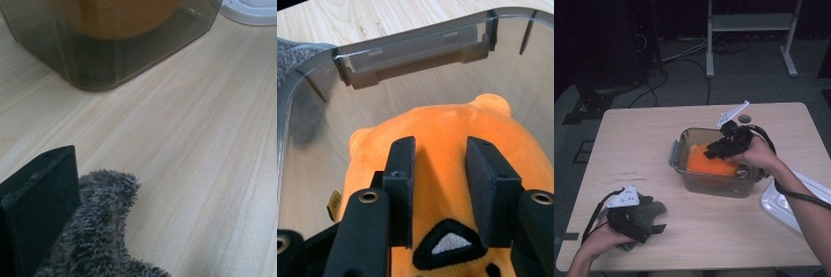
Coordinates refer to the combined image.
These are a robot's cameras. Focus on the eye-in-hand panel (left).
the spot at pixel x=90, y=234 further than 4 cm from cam yes
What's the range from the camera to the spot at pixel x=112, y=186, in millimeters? ~132 mm
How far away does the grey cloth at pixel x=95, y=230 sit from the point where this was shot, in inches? ~4.1 in
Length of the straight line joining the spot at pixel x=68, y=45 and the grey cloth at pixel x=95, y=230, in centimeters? ~13.7 cm
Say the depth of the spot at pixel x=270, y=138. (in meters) ~0.193 m
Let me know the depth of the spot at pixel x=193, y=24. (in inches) ~10.0 in
